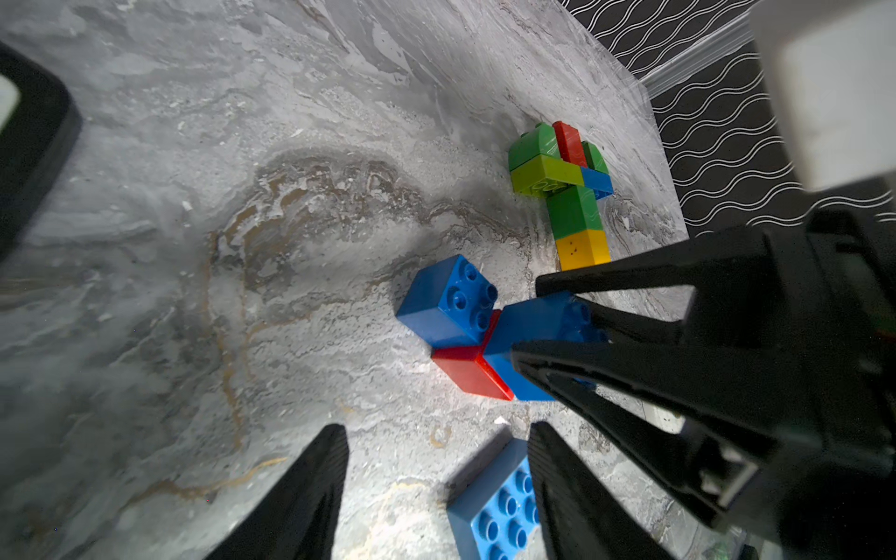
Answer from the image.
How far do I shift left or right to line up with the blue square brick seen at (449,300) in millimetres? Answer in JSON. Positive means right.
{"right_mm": 4}
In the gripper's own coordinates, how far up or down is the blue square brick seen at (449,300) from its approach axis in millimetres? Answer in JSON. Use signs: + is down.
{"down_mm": -8}
